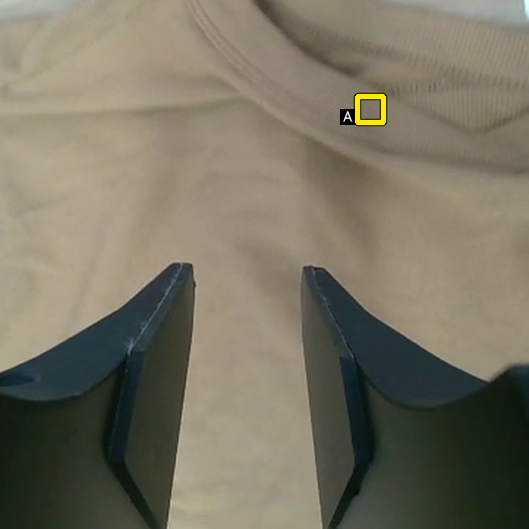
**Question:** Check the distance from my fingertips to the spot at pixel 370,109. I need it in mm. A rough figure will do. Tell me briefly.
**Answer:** My estimate: 120 millimetres.

